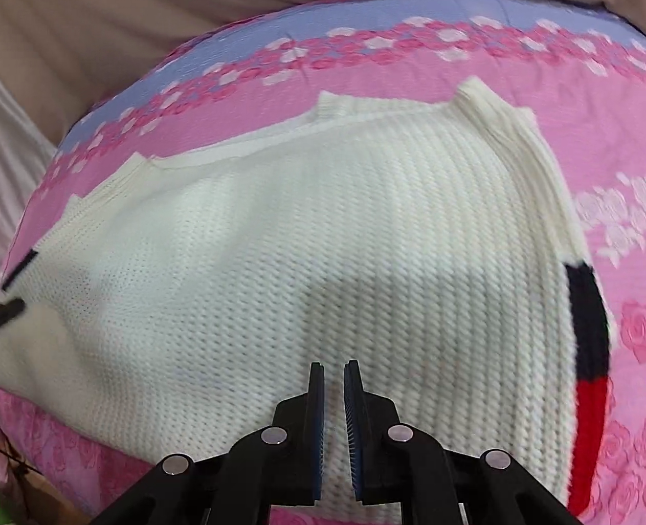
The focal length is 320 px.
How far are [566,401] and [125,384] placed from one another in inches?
9.38

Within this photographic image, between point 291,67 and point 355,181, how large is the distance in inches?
9.83

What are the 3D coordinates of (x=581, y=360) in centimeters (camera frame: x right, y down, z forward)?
(10.7, 3.7, 9.3)

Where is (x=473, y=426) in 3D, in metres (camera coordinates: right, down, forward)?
(0.061, 0.065, 0.105)

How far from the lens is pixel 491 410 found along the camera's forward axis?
104 millimetres

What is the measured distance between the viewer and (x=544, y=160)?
141 mm

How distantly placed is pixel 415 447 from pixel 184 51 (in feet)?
2.586

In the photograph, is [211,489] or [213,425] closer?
[211,489]

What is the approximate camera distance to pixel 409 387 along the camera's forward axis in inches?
4.74

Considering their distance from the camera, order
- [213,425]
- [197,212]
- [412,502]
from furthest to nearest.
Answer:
1. [197,212]
2. [213,425]
3. [412,502]

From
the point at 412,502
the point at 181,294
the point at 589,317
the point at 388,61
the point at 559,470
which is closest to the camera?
the point at 412,502

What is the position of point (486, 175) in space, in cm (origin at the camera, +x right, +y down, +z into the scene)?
(8.8, -5.0, 15.2)

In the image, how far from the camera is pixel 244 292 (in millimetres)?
157

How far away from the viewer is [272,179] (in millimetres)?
195

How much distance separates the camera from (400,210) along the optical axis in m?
0.154

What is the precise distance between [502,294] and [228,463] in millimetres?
122

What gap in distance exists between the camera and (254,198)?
0.191 m

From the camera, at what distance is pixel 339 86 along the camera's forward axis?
0.914 ft

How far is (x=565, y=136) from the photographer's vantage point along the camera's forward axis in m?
0.186

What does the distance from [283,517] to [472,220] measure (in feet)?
0.603

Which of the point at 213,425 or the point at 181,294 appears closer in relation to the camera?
the point at 213,425

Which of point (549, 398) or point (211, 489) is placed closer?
point (211, 489)

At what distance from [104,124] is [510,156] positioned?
661 mm
